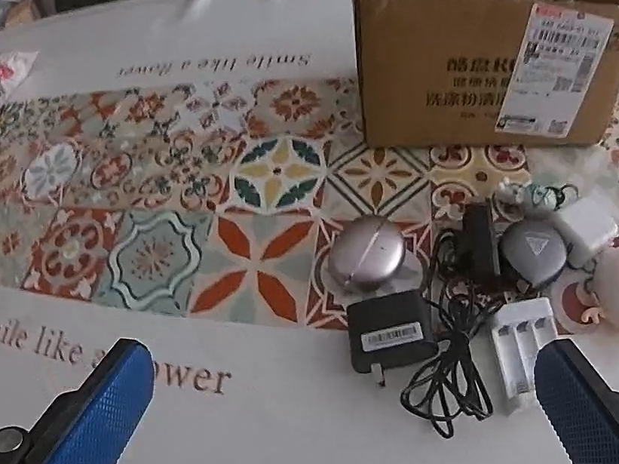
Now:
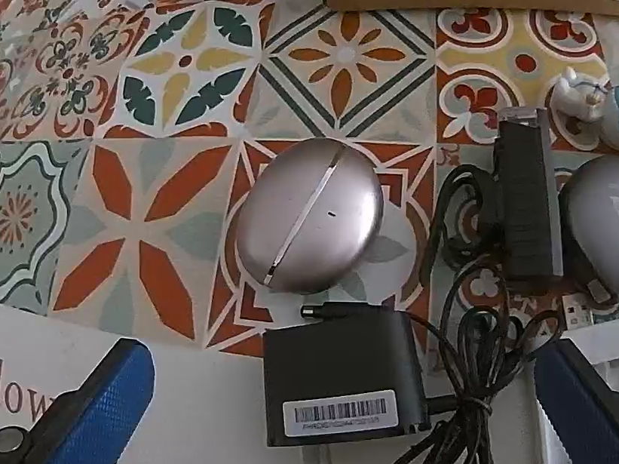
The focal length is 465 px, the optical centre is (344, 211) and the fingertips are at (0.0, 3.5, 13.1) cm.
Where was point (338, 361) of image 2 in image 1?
[389, 312]
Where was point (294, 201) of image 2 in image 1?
[359, 246]
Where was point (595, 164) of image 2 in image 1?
[519, 223]
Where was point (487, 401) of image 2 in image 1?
[467, 335]
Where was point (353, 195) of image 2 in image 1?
[390, 242]
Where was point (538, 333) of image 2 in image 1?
[491, 309]
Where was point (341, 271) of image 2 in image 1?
[384, 280]
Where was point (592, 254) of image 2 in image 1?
[517, 266]
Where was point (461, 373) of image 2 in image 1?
[451, 323]
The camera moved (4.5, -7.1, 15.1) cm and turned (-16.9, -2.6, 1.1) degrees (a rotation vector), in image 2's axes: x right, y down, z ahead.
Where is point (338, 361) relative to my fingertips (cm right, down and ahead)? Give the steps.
Same point in image 1: (389, 312)
Lens distortion: small
Without the rotation = (389, 312) rotated by (16.9, 2.6, -1.1) degrees = (410, 172)
Disparity in y = 172 - 361 = -189 px
Pixels from centre = 172 - 211 = -39 px
Depth = (focal length * move down - pixels from centre * move ahead) / disparity = (465 * (-7.1) - (-39) * 15.1) / (-189) = (-3301.5 - (-588.9)) / (-189) = -2712.6 / (-189) = 14.4 cm
Right of the camera ≈ -0.2 cm
Down from the camera ≈ 4.8 cm
Offset = (right, down, depth) - fingertips = (-0.2, 4.8, 14.4) - (0.0, 3.5, 13.1) = (-0.2, 1.3, 1.3) cm
If I closed now, would that point be between the fingertips? maybe
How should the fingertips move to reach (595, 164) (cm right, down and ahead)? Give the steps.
Same point in image 1: (519, 223)
Lens distortion: too large to triangulate
Depth by eye ≈ 16.3 cm
Right of the camera ≈ 9.9 cm
Down from the camera ≈ -1.8 cm
Offset = (right, down, depth) - fingertips = (9.9, -1.8, 16.3) - (0.0, 3.5, 13.1) = (9.9, -5.3, 3.2) cm
If I closed now, would that point be between the fingertips? no
